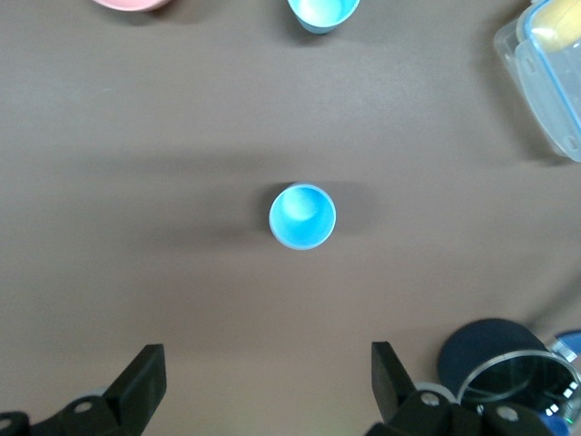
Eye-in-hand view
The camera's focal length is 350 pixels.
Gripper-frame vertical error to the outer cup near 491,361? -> It's 16.1 cm down in the gripper's frame.
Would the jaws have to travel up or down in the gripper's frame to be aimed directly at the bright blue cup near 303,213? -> Shift up.
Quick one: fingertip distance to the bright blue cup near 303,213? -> It measures 32.0 cm.
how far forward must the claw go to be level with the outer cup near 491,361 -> 27.7 cm or so.
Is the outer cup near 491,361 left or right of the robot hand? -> Right, I think.
